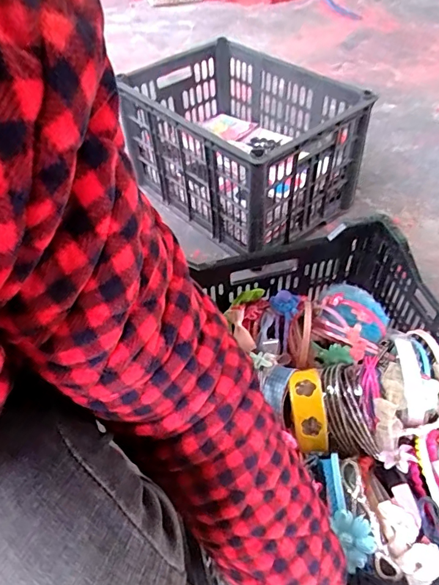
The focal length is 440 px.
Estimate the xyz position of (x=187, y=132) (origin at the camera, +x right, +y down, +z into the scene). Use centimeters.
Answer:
(-6.4, -32.1, 87.9)

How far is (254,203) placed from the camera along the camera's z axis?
0.857m

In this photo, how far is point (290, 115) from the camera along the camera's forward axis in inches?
43.20

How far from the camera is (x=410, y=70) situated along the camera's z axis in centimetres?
159.7

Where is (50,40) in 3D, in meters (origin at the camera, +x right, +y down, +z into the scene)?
(-0.048, -0.071, 0.124)

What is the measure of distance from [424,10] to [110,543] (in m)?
2.403

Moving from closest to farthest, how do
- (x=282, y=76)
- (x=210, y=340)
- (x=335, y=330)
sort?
(x=210, y=340) < (x=335, y=330) < (x=282, y=76)

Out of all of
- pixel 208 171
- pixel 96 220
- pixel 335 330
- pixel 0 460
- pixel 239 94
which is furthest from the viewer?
pixel 239 94

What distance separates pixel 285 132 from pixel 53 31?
109.9 cm

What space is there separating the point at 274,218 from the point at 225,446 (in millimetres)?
685

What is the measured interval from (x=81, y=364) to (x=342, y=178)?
0.901 metres

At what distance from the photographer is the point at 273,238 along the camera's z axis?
0.962 m

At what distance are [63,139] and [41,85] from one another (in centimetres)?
1.6

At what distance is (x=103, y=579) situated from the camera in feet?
0.641

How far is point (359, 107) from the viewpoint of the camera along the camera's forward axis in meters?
0.887

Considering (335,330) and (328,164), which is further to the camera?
(328,164)

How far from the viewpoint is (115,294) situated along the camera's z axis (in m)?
0.199

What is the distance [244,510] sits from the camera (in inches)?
12.46

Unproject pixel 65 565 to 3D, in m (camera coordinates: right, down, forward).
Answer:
(-0.068, 0.120, 0.192)

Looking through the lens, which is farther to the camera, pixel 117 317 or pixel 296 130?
pixel 296 130

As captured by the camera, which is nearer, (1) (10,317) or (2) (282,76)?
(1) (10,317)

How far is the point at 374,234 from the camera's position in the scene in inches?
26.92

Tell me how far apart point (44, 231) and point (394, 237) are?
586 mm
